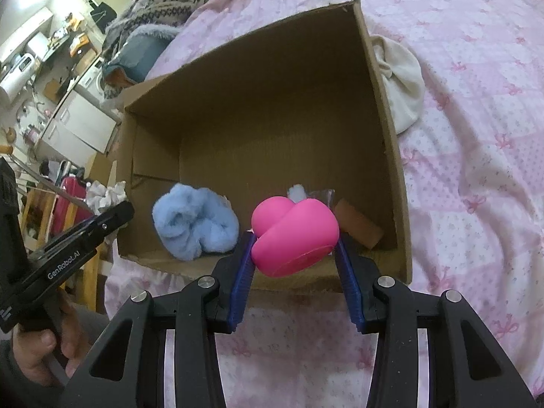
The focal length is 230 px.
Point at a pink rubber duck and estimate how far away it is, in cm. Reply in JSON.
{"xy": [294, 236], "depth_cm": 9.9}
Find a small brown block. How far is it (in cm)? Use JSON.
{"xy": [357, 224], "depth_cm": 19.8}
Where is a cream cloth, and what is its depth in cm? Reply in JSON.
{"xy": [401, 85], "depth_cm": 23.5}
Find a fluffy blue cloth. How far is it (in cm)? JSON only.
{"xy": [195, 220], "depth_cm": 20.7}
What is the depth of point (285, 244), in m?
0.098
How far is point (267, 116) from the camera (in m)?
0.258
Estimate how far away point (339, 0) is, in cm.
43.7
